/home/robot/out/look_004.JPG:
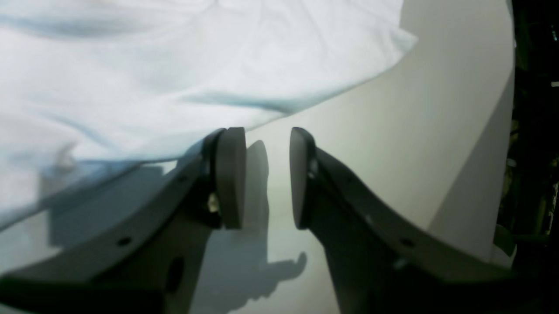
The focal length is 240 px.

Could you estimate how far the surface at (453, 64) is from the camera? 238 mm
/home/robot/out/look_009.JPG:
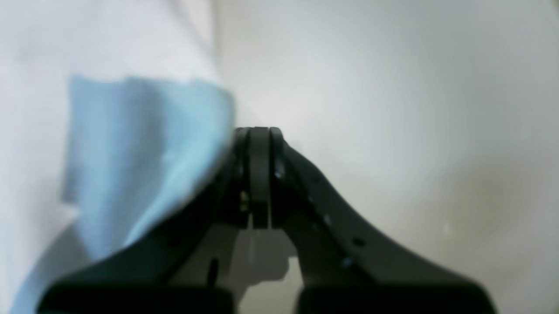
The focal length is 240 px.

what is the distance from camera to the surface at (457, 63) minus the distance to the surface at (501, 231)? -25 mm
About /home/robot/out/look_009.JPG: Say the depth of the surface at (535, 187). 147 mm
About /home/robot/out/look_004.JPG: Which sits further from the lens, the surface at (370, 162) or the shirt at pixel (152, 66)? the surface at (370, 162)
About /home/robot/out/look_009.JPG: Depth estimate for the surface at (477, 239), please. 144 mm
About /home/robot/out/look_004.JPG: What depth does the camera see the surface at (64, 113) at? 95 mm
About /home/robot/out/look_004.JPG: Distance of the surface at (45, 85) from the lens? 92 mm
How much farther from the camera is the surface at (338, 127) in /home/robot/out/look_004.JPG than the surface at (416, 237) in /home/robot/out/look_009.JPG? 30 mm
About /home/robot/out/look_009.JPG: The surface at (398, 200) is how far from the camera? 130 mm
